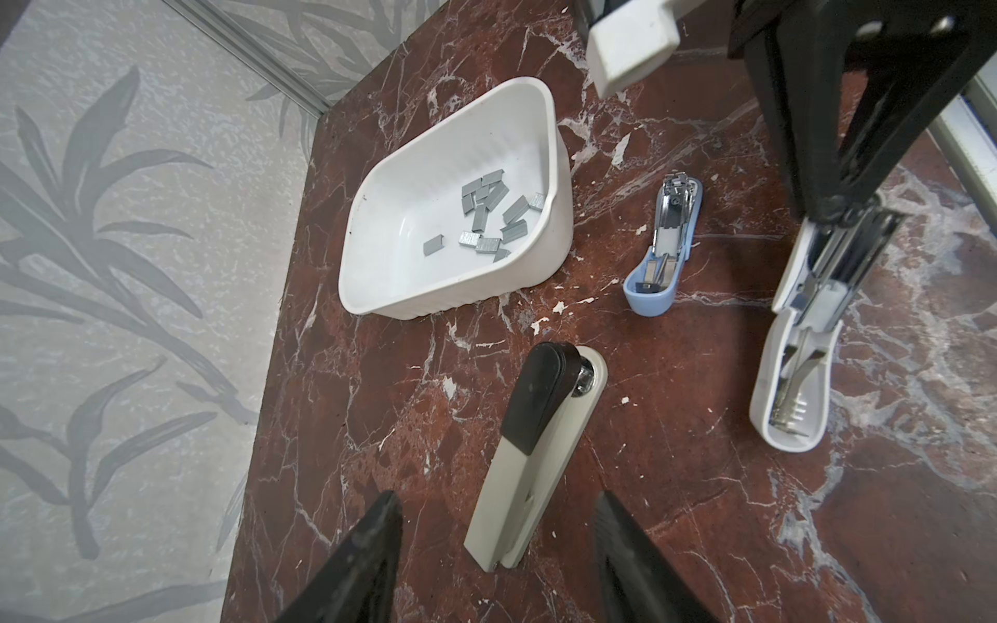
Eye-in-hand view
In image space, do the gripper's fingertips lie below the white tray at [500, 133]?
Yes.
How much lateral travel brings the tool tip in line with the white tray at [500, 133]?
Right: 0.8 cm.
